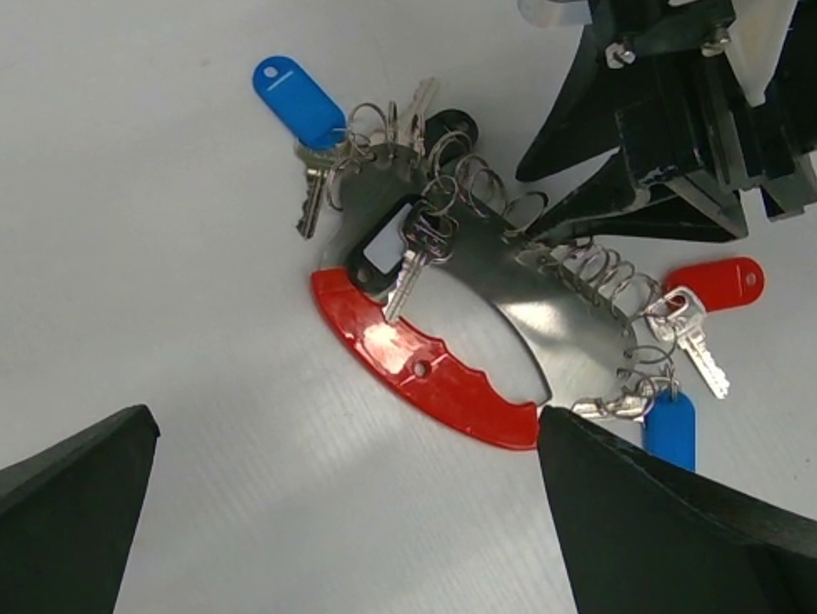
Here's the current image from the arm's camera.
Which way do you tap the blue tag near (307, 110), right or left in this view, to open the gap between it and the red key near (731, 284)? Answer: Left
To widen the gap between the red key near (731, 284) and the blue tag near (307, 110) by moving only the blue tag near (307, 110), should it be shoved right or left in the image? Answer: Left
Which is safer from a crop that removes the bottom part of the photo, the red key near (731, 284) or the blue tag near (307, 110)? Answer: The blue tag
